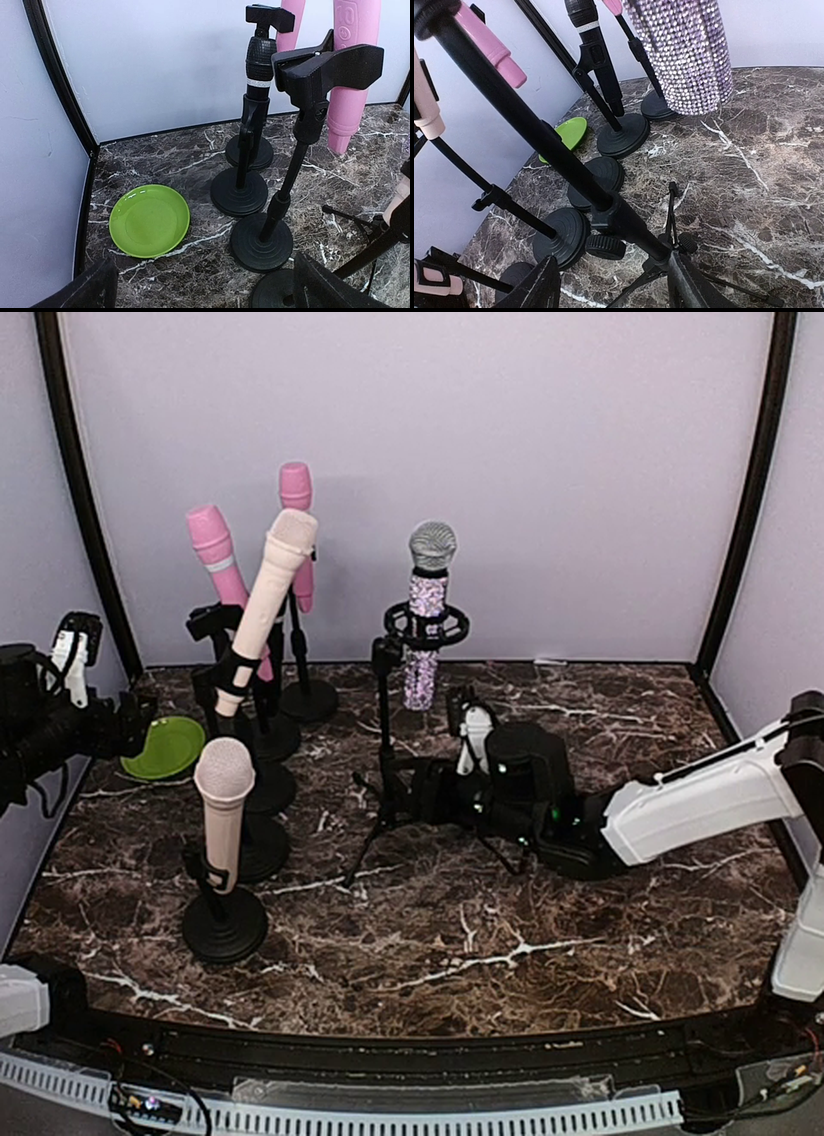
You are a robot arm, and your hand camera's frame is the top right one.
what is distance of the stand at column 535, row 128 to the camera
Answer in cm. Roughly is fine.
~8 cm

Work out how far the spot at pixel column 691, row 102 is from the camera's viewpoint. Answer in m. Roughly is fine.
~0.09 m

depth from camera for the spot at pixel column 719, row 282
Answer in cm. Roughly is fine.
~18 cm

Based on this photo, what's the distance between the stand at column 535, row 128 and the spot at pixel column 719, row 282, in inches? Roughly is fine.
~9 in

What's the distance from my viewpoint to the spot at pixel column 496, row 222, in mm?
~477 mm

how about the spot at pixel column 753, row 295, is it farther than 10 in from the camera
Nope

